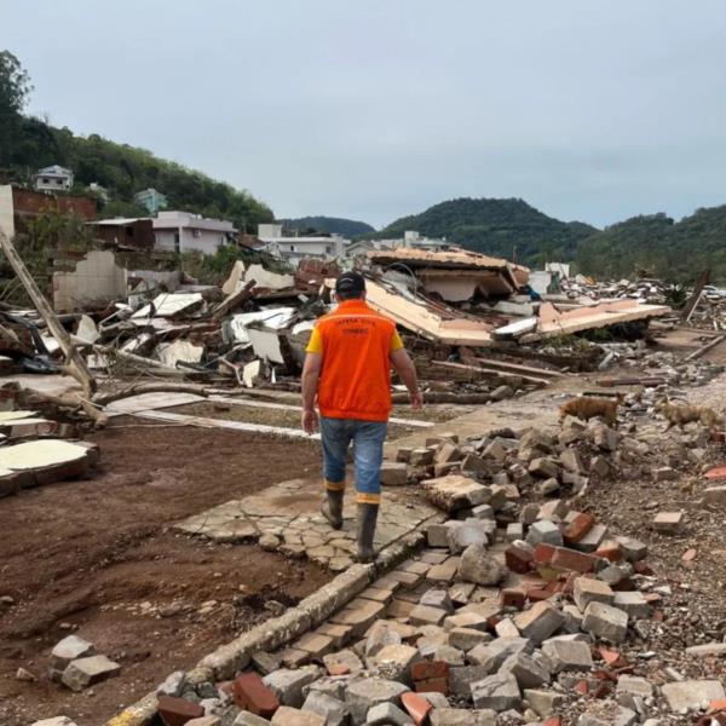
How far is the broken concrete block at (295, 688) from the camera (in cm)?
292.6
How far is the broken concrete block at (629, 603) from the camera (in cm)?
360.9
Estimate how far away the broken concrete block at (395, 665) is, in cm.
308.4
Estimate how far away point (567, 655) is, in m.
3.11
